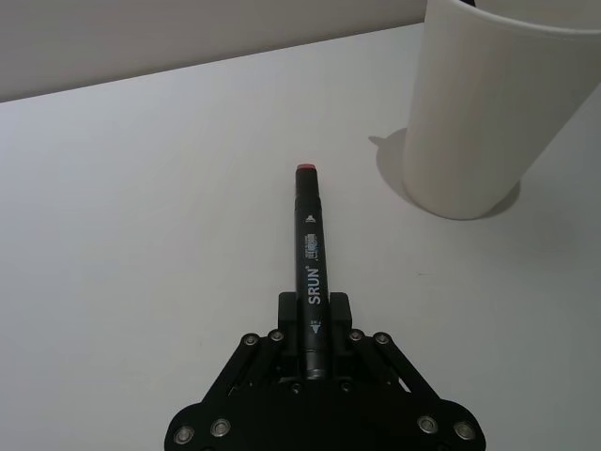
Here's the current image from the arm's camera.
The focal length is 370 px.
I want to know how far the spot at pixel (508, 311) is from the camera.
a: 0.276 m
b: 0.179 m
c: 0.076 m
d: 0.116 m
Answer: b
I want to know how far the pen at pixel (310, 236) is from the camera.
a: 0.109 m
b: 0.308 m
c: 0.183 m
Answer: c
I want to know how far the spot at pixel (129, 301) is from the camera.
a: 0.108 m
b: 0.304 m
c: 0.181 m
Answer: c
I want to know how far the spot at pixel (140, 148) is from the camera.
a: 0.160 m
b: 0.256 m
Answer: b
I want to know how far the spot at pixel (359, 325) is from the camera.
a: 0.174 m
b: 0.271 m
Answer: a
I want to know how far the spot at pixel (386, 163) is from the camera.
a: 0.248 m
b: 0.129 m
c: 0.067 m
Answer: a
